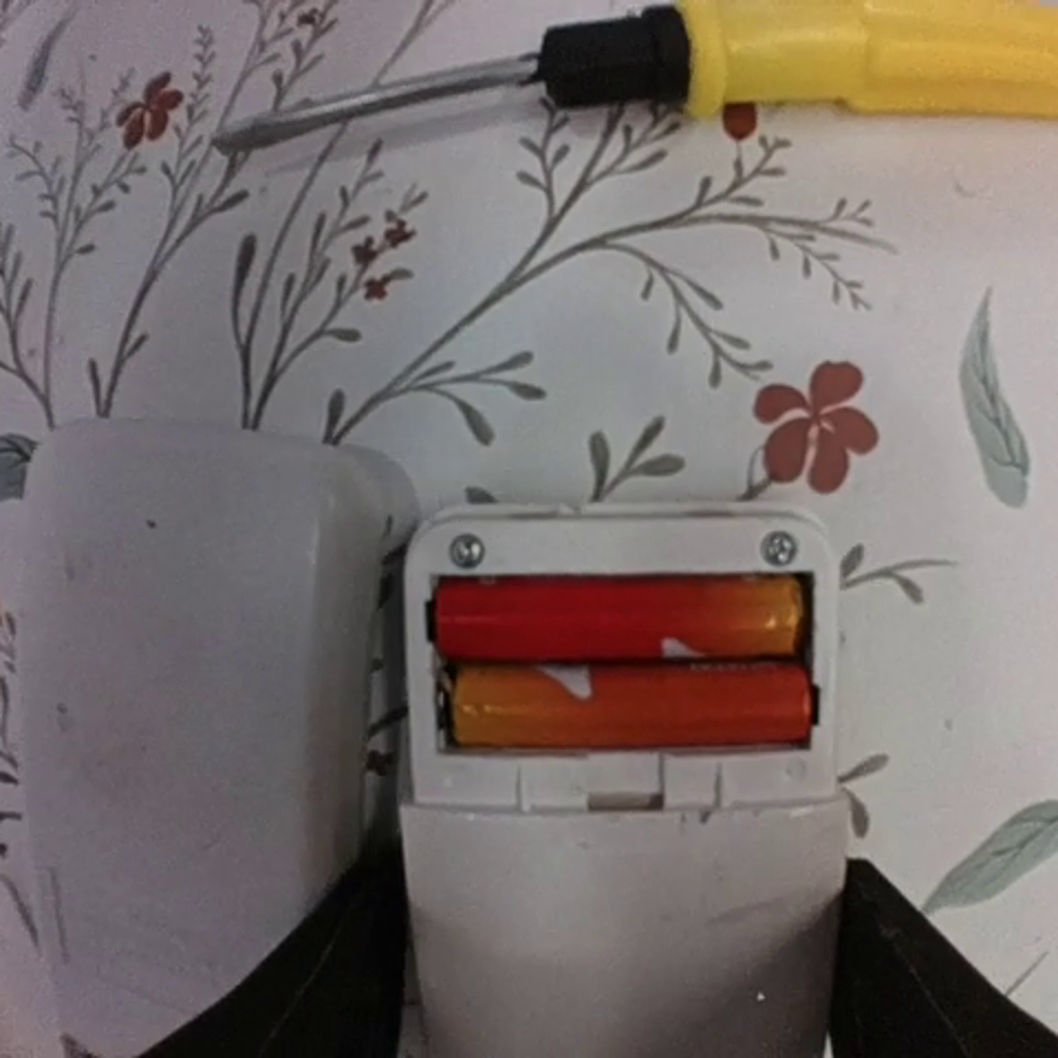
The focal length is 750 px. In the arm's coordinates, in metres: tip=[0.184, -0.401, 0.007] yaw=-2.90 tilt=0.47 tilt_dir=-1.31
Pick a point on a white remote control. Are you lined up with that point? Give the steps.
White remote control: at (618, 884)
Spot straight below the gripper: (613, 899)
Gap right in the picture ≈ 0.000 m
Gap up in the picture ≈ 0.009 m
Picture right, in the arm's axes = (cos(yaw), sin(yaw)) = (cos(-2.90), sin(-2.90)) = (-0.971, -0.239)
Picture up, in the arm's axes = (-sin(yaw), cos(yaw)) = (0.239, -0.971)
Move = gap right * picture right + gap up * picture up = 0.000 * (-0.971, -0.239) + 0.009 * (0.239, -0.971) = (0.002, -0.009) m
Target = tip + move = (0.184, -0.401) + (0.002, -0.009) = (0.186, -0.410) m
Distance to move = sqrt(0.002^2 + (-0.009)^2) = 0.009 m
Lined up (within 0.02 m)? 0.009 < 0.02, so yes
